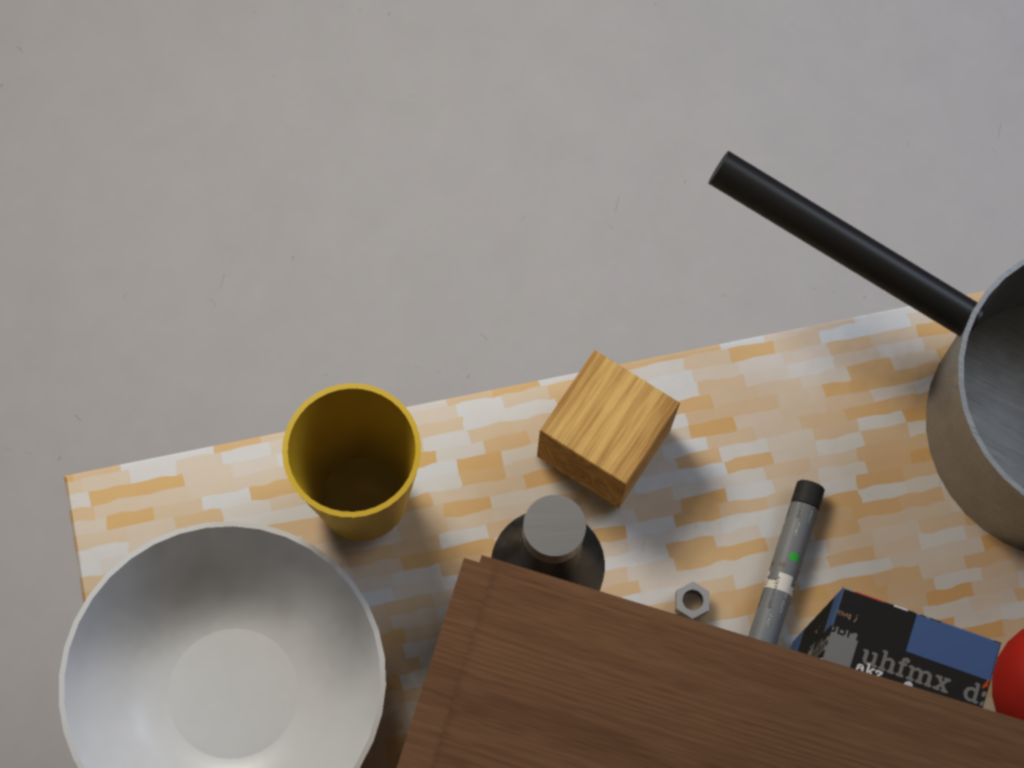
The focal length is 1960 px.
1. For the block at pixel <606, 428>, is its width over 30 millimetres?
Yes
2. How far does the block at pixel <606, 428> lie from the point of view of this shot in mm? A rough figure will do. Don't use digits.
One thousand one hundred twenty-nine millimetres
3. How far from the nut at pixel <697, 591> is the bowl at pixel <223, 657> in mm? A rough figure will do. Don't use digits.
Two hundred eighty millimetres
